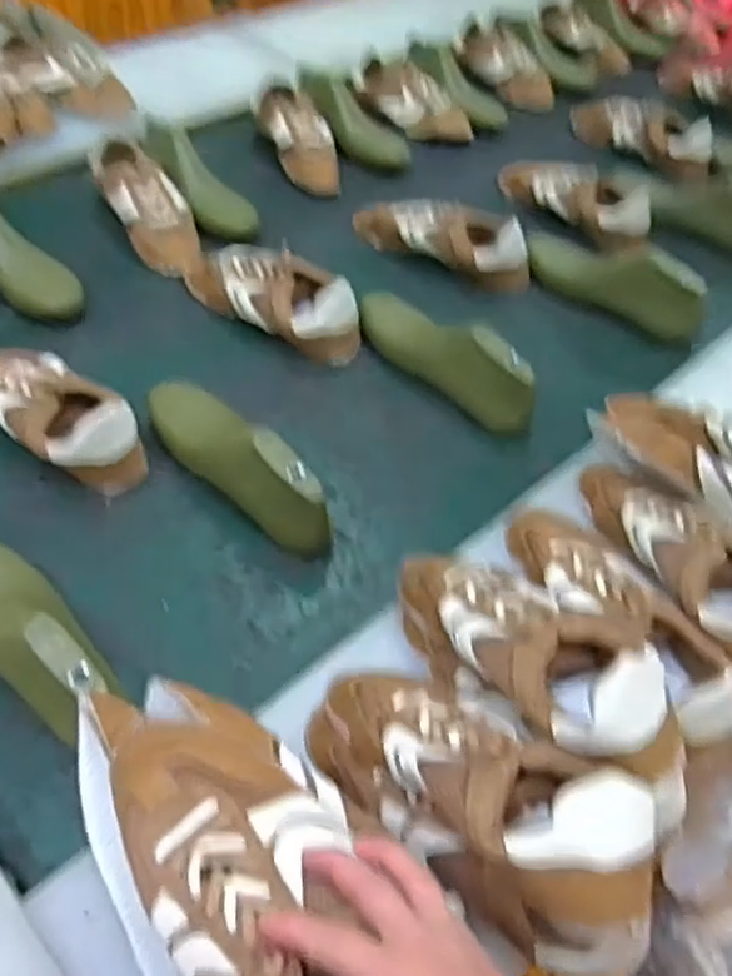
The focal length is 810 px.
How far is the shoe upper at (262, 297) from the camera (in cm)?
96.8
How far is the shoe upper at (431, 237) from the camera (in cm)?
107.4
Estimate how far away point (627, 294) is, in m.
0.972
